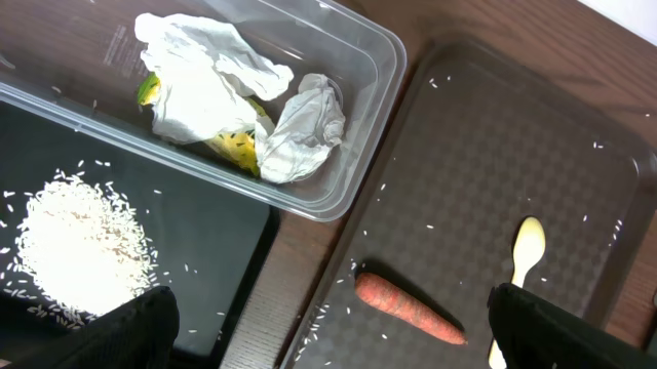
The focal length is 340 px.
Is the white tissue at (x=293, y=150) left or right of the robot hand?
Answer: left
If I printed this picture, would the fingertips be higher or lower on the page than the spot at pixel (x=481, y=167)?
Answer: lower
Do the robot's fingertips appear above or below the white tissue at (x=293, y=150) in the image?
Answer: below
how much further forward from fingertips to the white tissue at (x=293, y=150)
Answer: 17.4 cm
